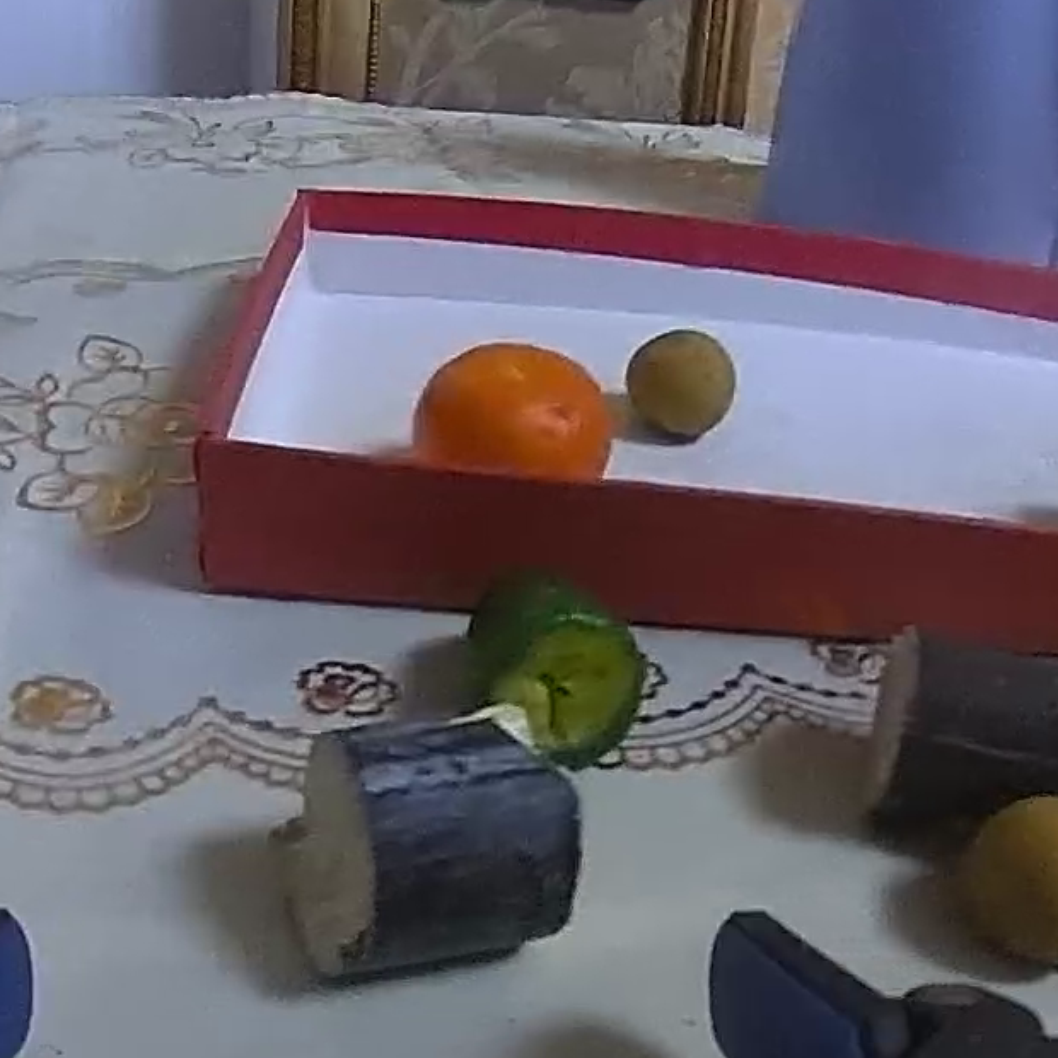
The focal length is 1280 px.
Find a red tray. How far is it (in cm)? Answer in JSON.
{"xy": [749, 567], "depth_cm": 24.3}
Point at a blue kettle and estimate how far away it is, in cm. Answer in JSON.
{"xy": [971, 4], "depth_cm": 41.7}
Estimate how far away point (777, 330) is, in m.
0.395
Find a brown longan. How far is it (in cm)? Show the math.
Location: (678, 383)
Endpoints: (680, 330), (680, 444)
Apparent span = 444 − 330 = 114 px
Actual span ≈ 2.9 cm
Depth = focal length × actual span ÷ apparent span = 1280 × 2.9 ÷ 114 = 32.6 cm
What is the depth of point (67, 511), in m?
0.282
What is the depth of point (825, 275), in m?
0.394
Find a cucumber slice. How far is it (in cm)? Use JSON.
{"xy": [558, 669], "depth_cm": 21.3}
